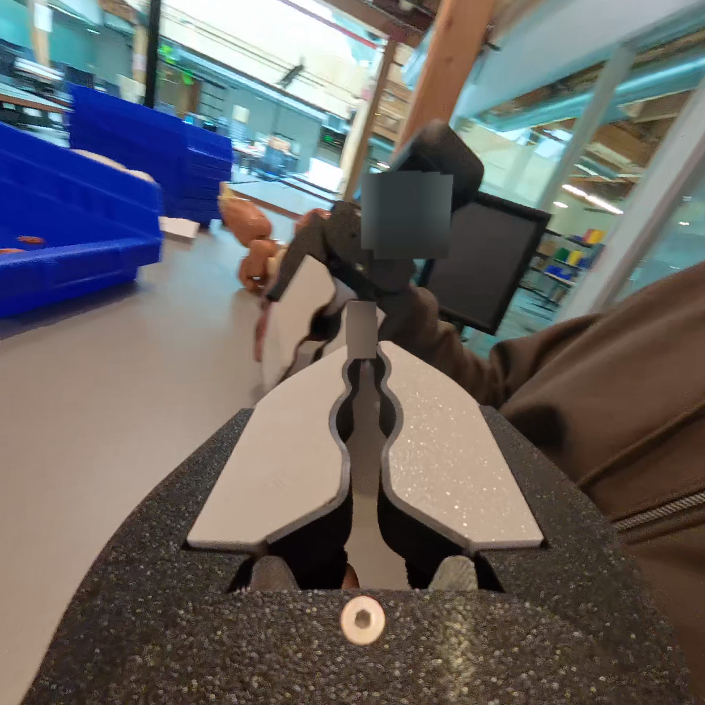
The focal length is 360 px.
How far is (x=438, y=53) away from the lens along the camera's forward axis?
4.973 feet

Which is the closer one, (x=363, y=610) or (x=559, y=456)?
(x=363, y=610)

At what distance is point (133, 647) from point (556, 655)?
5.7 centimetres

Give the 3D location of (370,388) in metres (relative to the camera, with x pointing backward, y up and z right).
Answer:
(-0.376, -0.040, 0.021)

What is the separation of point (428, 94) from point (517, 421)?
66.32 inches

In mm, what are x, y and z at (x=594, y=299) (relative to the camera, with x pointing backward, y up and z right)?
(-2050, 292, 1410)

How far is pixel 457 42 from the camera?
59.16 inches

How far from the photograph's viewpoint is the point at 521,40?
4032 mm

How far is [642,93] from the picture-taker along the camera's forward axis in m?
3.089

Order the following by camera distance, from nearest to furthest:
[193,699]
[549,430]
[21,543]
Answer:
[193,699]
[21,543]
[549,430]

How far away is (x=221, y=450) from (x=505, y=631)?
0.064 m

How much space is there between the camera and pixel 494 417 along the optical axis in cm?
9.0

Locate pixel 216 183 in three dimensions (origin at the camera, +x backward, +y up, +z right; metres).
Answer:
(-0.994, 0.437, -0.351)

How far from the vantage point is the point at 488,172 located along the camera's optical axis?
421.6 cm

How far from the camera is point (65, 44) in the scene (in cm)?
531.8

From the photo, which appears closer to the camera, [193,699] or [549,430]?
[193,699]

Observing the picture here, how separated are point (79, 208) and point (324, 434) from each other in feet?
1.493

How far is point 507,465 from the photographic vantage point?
76 mm

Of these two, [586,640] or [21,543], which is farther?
[21,543]

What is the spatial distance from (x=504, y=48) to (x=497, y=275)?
5076 millimetres

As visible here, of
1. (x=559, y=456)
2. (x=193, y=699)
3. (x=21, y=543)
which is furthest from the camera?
(x=559, y=456)

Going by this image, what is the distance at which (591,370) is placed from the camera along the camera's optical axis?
0.292 meters

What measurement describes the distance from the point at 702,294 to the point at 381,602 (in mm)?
375
